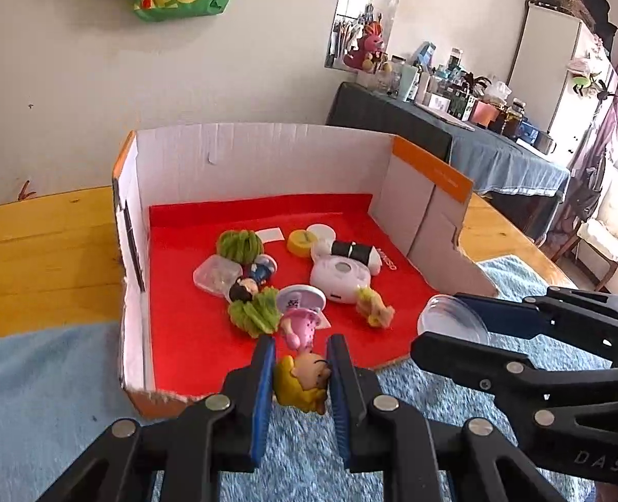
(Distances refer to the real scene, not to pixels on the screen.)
The straight-line distance between point (113, 120) and point (506, 114) is 1.76 m.
Of the two, point (113, 120) and point (506, 114), the one nearest the camera is point (113, 120).
The straight-line distance between point (319, 19) and point (294, 120) is 0.47 m.
The distance between the lens and point (83, 220) is 0.30 m.
Between point (305, 251) and point (319, 19), the lens is nearest to point (305, 251).
From the lens, point (126, 308) is about 0.16 m away.
